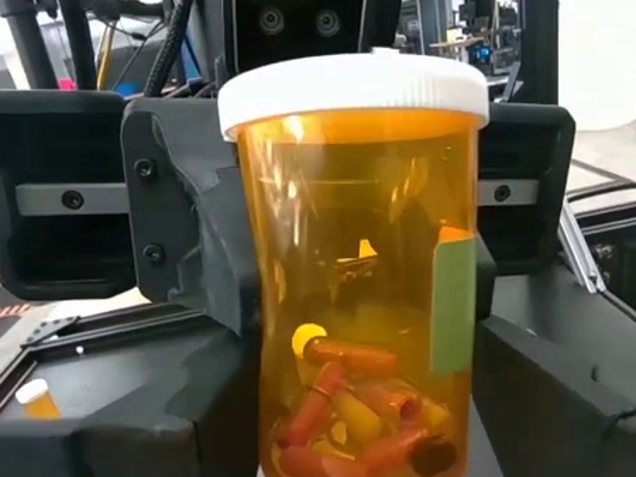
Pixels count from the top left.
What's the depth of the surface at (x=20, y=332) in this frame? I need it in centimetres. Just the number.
251.2

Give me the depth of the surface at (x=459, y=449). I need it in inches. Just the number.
3.4

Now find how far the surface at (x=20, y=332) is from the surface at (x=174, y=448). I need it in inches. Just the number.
117.3

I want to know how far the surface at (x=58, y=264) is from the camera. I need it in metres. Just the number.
0.144

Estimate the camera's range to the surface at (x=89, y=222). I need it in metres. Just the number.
0.141

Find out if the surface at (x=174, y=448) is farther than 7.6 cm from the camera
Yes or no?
no

